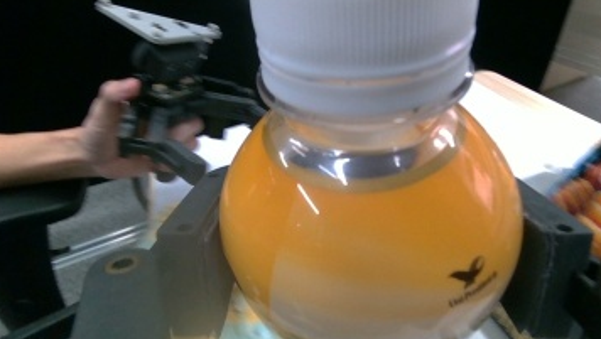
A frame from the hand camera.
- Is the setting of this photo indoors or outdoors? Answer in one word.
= Indoors
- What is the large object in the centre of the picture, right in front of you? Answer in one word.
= Bottle
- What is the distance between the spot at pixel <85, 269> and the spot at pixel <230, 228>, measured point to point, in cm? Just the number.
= 150.3
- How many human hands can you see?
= One hand
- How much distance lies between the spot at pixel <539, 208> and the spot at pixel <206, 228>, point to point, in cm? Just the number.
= 7.0
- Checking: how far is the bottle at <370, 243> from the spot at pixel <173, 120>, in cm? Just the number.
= 29.8
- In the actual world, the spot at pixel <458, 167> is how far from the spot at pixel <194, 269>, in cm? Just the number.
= 5.2
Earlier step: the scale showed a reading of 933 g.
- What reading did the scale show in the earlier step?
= The scale showed 933 g.
